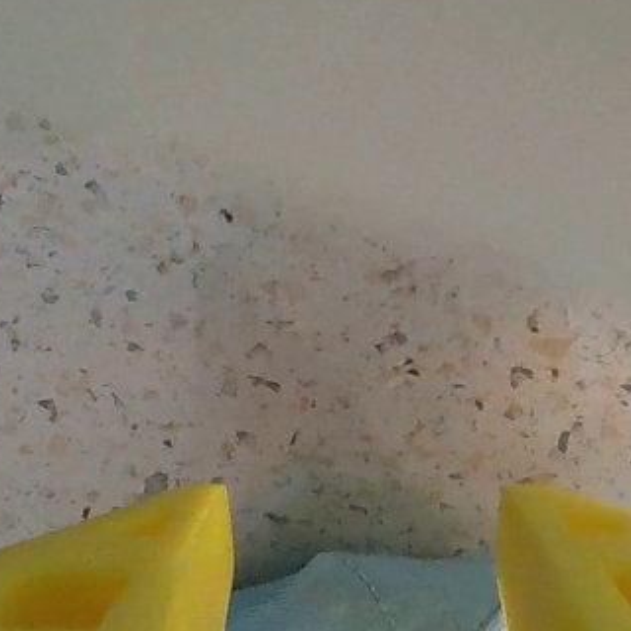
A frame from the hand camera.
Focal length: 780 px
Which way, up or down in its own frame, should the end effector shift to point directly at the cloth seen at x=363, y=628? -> down
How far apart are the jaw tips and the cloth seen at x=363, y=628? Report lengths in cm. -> 2.8 centimetres
